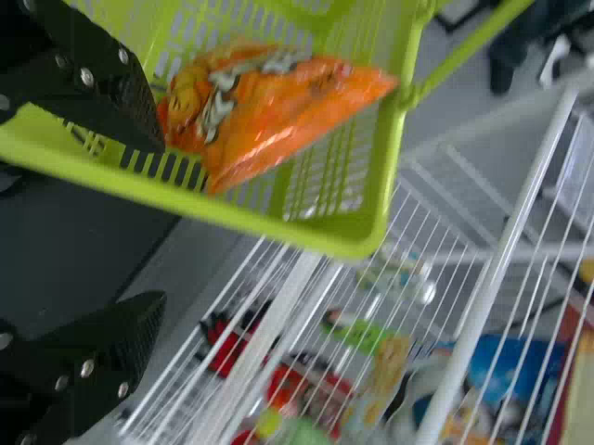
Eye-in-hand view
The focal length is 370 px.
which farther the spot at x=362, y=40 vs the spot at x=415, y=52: The spot at x=362, y=40
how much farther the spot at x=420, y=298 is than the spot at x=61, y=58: 586 millimeters
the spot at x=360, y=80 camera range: 286 millimeters
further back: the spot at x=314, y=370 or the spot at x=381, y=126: The spot at x=314, y=370
